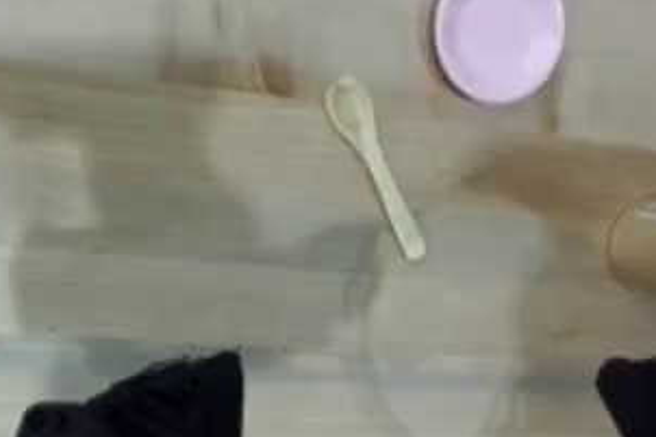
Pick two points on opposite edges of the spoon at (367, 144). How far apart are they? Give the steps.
Physical size ≈ 11.1 cm
Edges: (335, 80), (423, 255)
Size in the image = √((423 − 335)² + (255 − 80)²) = 196 px
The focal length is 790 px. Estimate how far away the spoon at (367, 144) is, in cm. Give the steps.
Distance from the camera = focal length × physical size ÷ size in the image = 790 × 11.1 ÷ 196 = 44.7 cm
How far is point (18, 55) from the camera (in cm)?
38.3
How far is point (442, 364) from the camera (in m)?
0.48
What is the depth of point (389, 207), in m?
0.45
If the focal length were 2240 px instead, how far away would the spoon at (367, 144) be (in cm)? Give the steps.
Distance from the camera = focal length × physical size ÷ size in the image = 2240 × 11.1 ÷ 196 = 126.9 cm
